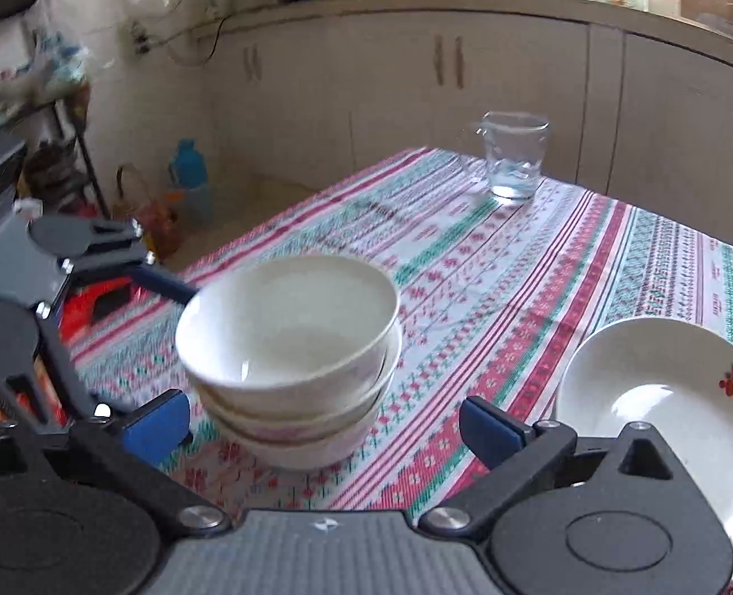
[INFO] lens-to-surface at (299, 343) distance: 0.250 meters
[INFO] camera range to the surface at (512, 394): 0.259 meters
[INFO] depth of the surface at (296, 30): 1.192 meters
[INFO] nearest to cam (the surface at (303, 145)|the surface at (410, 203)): the surface at (410, 203)
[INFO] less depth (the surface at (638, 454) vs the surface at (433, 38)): the surface at (638, 454)
